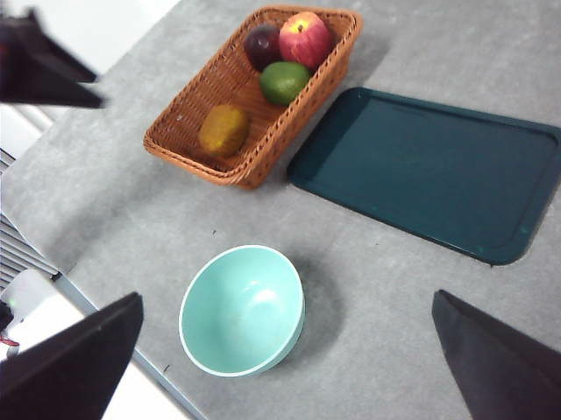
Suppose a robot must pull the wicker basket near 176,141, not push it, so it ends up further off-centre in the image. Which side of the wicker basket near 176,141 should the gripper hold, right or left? left
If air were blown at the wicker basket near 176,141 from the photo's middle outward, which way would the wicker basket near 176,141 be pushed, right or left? left
